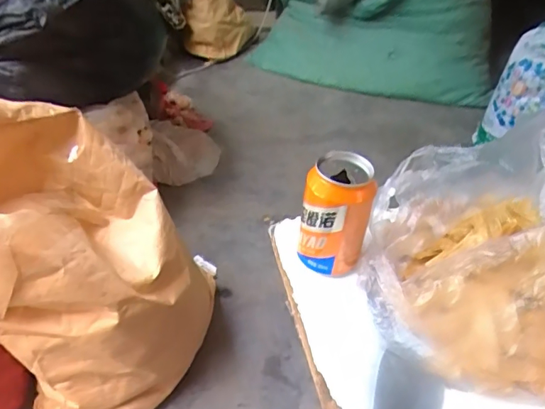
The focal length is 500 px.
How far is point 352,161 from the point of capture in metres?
0.481

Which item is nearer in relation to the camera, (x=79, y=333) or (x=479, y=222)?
(x=479, y=222)

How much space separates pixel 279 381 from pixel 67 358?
1.357 feet

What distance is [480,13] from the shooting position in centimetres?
238.5

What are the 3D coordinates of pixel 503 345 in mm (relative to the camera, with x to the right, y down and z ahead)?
(187, 114, 402)

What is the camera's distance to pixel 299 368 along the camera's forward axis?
1003mm

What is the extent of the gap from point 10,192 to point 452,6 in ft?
7.457

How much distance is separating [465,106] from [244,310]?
170.6 cm

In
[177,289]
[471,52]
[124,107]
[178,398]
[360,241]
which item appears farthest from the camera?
[471,52]

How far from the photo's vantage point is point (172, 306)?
2.608 ft

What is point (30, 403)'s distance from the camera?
876 millimetres

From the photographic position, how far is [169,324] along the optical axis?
80.4 centimetres

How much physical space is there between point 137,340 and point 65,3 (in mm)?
964

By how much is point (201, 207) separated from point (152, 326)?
71.5 centimetres

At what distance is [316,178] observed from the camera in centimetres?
46.3

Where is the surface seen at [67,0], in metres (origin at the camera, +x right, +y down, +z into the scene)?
(-0.525, -0.521, 1.270)

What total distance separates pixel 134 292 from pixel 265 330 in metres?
0.425

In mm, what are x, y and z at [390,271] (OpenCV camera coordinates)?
(105, 60, 442)

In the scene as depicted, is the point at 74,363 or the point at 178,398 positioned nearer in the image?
the point at 74,363

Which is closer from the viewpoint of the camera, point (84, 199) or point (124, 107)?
point (84, 199)

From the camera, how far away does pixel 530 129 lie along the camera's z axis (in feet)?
1.874

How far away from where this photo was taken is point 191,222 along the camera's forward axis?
4.877 feet

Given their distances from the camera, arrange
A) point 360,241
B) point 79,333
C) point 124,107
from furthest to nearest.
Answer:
1. point 124,107
2. point 79,333
3. point 360,241
